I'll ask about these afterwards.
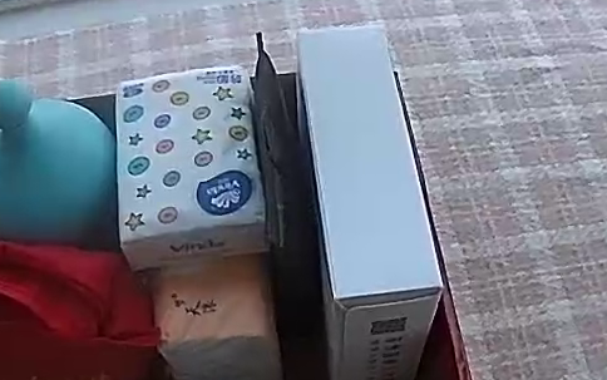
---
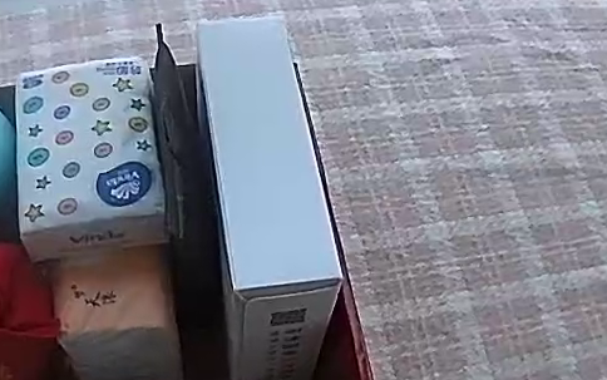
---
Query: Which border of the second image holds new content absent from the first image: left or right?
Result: right
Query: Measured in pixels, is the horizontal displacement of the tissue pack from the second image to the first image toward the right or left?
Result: right
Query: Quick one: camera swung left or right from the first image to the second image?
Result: right
